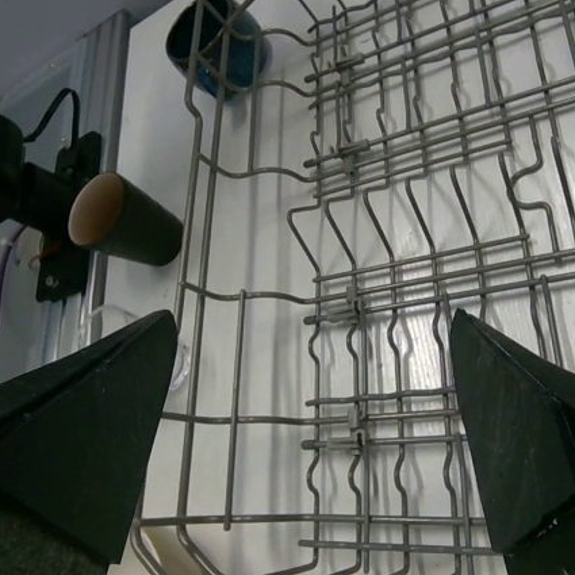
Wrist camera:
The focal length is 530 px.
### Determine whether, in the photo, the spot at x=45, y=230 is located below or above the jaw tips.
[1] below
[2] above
2

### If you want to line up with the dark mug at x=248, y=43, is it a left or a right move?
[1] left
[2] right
1

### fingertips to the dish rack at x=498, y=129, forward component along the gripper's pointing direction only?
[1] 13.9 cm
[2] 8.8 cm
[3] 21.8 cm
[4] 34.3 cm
3

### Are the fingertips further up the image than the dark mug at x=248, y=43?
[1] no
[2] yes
1

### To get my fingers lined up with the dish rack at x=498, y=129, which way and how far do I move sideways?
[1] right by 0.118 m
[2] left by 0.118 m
1

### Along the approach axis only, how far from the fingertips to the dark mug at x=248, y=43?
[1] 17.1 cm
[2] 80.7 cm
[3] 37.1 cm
3

